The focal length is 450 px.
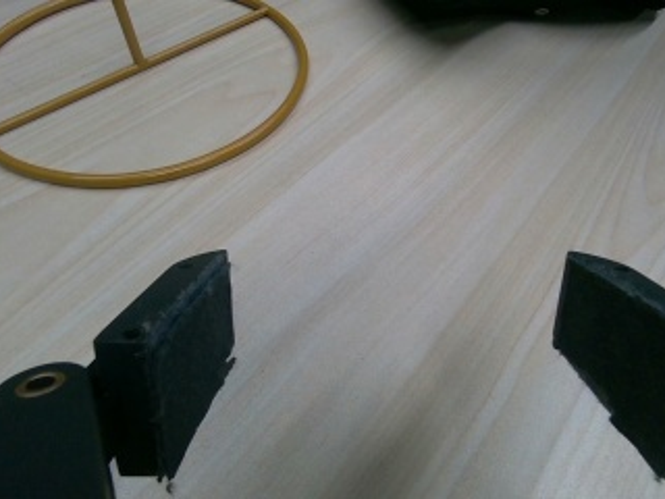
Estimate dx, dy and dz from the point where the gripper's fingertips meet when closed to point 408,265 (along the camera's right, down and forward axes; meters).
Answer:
(0.013, -0.002, 0.055)

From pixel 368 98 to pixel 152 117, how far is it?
10.1 cm

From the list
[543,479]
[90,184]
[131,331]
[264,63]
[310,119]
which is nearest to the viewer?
[131,331]

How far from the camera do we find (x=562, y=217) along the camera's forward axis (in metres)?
0.181

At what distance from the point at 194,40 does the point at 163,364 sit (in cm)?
21.9

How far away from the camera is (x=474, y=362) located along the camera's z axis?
0.483 ft

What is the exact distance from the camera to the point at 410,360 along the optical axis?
0.147 meters

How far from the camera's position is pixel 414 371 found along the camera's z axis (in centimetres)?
14.6

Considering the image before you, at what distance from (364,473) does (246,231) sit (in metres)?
0.095

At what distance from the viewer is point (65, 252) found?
0.169m

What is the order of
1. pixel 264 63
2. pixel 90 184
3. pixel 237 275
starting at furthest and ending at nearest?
pixel 264 63 > pixel 90 184 > pixel 237 275

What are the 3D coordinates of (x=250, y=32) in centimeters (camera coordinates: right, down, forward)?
(-4.5, -11.9, 24.9)

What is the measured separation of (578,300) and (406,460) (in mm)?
72

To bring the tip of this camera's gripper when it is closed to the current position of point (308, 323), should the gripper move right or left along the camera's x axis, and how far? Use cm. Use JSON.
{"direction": "left", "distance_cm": 2.3}

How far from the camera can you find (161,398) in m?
0.069

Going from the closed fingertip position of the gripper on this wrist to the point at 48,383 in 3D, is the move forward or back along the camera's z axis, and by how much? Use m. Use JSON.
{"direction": "back", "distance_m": 0.046}

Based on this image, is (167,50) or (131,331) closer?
(131,331)

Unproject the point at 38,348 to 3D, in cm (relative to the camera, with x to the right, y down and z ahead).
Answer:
(-9.4, 3.2, 14.9)

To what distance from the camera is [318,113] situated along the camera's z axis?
21.4cm

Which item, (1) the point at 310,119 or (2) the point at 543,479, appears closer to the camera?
(2) the point at 543,479

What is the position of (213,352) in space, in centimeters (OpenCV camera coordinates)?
(-2.3, 2.0, 8.8)

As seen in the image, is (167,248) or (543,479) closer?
(543,479)

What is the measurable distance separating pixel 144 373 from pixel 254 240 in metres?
0.109

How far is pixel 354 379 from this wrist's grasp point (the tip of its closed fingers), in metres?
0.047

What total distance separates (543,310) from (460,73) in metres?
0.137

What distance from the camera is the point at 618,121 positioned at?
0.215 meters

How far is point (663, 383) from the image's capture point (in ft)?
0.221
